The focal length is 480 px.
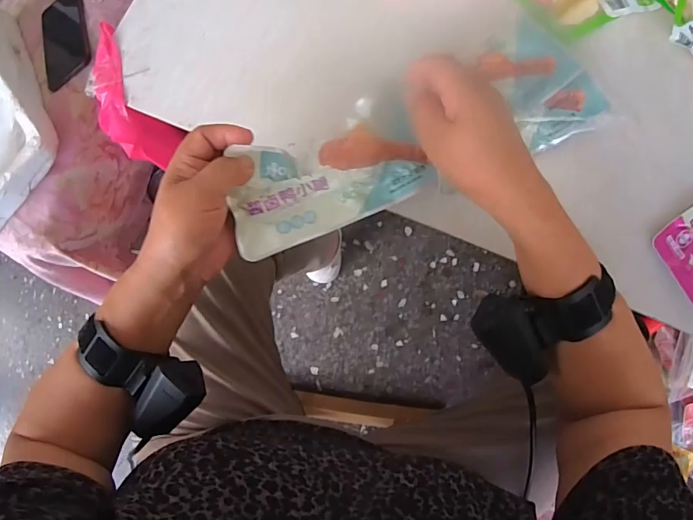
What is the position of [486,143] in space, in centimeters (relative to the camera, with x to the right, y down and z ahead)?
(8.2, -6.7, 26.4)

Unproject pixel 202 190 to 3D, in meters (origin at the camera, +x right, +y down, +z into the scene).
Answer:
(-0.087, -0.040, 0.276)

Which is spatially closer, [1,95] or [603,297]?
[603,297]

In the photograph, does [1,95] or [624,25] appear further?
[1,95]

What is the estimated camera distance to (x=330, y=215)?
320mm

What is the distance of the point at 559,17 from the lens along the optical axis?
13.89 inches

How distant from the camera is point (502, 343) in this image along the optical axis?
0.304 m

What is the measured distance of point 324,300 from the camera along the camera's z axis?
0.867m

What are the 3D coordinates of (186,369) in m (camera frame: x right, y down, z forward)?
(-0.108, 0.076, 0.305)

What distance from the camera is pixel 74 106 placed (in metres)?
0.526

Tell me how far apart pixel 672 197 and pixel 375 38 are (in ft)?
1.003

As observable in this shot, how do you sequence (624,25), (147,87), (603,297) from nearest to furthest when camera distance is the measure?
(603,297) < (624,25) < (147,87)

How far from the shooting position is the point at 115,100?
1.442 ft

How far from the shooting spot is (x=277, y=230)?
31.3cm

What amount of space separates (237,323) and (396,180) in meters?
0.225

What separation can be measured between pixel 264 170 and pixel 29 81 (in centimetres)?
43.9

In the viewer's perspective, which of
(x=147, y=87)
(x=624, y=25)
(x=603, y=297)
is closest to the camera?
(x=603, y=297)

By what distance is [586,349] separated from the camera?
294 millimetres

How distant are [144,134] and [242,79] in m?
0.120

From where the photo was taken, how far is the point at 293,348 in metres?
0.862

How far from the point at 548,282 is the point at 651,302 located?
0.138 m

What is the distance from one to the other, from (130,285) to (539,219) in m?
0.257
